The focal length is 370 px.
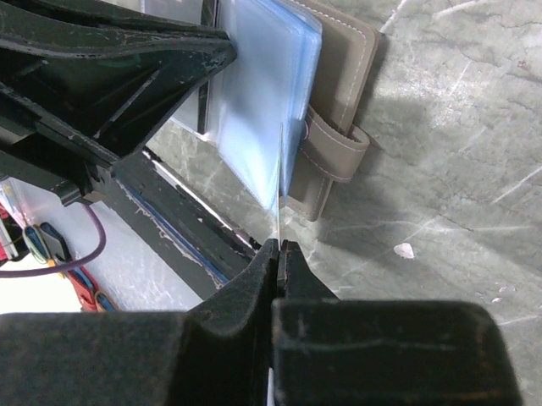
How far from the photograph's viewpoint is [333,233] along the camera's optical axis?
20.2 cm

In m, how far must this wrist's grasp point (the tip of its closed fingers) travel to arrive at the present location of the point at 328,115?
0.06

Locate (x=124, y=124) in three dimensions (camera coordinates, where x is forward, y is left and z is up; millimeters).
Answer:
(183, 70, 38)

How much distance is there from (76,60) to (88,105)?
0.076ft

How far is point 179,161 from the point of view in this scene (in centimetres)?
28.7

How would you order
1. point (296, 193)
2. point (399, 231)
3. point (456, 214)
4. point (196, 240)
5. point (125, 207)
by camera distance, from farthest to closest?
point (125, 207)
point (196, 240)
point (296, 193)
point (399, 231)
point (456, 214)

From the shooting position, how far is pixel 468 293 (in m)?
0.16

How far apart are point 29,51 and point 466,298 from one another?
194mm

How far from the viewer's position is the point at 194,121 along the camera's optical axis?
227 millimetres

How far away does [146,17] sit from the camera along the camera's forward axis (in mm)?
161

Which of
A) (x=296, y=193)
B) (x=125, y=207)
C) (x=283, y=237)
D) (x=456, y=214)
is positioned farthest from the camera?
(x=125, y=207)

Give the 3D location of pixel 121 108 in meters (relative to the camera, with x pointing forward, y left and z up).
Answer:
(0.170, 0.067, 0.043)

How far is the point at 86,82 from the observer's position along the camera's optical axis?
157 millimetres

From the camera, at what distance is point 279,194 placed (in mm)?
183

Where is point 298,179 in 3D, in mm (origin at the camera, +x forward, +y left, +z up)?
(187, -14, 12)

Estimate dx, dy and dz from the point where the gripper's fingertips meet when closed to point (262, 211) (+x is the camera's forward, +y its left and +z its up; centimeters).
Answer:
(9.0, 1.0, 1.2)

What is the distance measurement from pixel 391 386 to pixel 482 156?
0.13 m

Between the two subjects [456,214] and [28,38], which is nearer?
[28,38]

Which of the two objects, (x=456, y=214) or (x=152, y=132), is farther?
(x=152, y=132)

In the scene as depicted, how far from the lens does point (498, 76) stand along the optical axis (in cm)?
11.6

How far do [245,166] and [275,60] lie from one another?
0.06m

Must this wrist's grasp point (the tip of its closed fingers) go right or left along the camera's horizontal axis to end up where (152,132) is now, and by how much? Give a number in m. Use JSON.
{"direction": "left", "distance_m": 0.065}

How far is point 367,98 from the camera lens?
0.501ft

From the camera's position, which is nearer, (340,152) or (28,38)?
(28,38)

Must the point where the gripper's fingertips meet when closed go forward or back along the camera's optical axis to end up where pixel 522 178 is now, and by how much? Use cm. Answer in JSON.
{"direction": "back", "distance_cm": 2.6}

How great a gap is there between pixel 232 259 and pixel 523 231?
205mm
